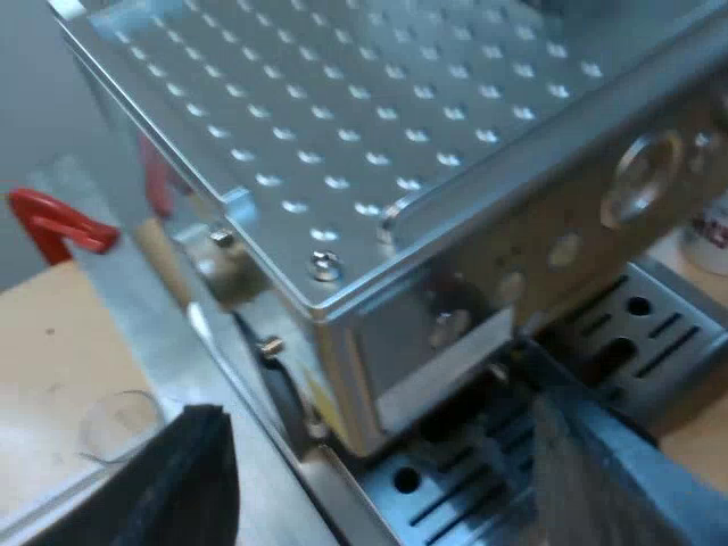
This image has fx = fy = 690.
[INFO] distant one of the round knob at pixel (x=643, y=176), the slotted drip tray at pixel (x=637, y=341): The slotted drip tray.
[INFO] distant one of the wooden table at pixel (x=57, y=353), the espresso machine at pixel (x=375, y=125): The wooden table.
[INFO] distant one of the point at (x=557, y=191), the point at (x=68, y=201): The point at (x=68, y=201).
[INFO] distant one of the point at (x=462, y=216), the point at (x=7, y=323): The point at (x=7, y=323).
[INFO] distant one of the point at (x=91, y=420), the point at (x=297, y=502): The point at (x=91, y=420).
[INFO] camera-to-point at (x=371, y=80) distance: 26 cm.
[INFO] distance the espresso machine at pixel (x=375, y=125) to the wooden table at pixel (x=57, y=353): 47 cm.
